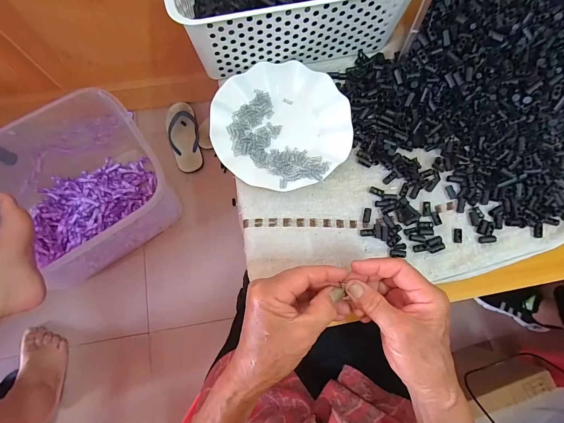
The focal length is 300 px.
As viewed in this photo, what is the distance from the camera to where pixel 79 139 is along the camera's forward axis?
3.028 ft

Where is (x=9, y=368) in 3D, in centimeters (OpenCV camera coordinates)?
(-70.9, 40.8, 77.6)

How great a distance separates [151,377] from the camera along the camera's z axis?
777mm

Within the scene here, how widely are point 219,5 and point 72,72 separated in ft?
1.91

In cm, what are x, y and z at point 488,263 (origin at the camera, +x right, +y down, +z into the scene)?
(25.4, 6.4, 36.7)

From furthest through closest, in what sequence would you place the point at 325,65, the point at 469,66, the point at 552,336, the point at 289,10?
1. the point at 552,336
2. the point at 325,65
3. the point at 469,66
4. the point at 289,10

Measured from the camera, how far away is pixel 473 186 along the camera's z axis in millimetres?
392

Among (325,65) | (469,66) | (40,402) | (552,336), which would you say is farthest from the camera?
(552,336)

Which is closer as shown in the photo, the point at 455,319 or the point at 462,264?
the point at 462,264

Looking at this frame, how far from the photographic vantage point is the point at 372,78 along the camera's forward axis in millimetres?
407

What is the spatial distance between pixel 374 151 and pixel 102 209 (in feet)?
2.48

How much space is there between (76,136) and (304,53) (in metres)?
0.83

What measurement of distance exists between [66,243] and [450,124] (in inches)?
35.78

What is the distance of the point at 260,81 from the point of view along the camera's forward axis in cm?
41.9

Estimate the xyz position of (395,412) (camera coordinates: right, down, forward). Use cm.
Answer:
(14.2, 25.2, 37.4)

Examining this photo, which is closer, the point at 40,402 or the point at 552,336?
the point at 40,402

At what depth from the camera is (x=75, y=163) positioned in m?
0.92

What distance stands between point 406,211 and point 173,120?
77.3cm

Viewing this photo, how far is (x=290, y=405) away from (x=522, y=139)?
44.6 cm

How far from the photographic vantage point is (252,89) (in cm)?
41.7

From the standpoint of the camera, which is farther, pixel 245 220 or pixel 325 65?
pixel 325 65

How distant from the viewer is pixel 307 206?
0.39 metres

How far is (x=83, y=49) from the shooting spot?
2.335ft
